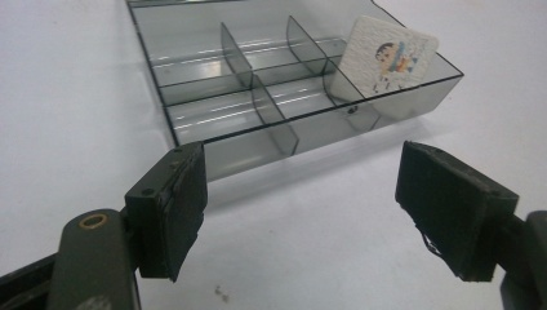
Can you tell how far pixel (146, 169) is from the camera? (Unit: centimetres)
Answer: 15.6 centimetres
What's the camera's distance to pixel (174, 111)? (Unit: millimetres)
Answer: 175 millimetres
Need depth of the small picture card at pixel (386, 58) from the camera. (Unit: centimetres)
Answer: 19.5 centimetres
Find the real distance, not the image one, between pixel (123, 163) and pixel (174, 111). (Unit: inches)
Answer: 1.7 inches
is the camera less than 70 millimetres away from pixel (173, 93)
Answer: no
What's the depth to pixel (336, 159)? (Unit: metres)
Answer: 0.180 metres
